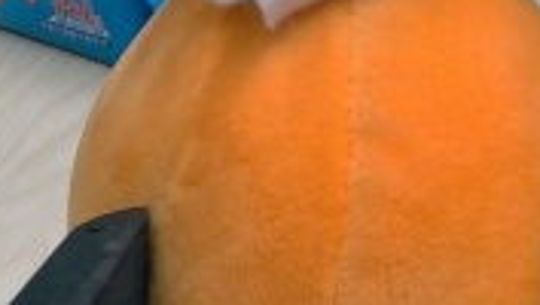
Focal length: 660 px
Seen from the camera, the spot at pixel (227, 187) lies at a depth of 80 millimeters.
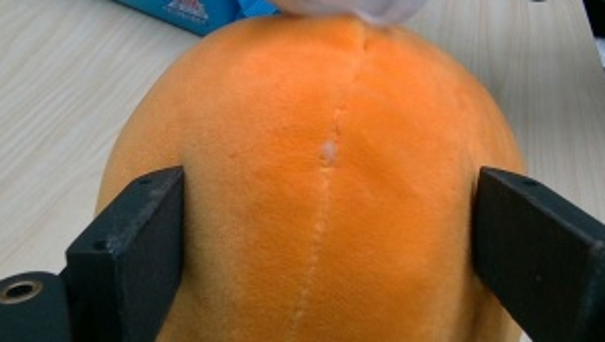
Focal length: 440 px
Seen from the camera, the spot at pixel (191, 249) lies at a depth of 85 millimeters.
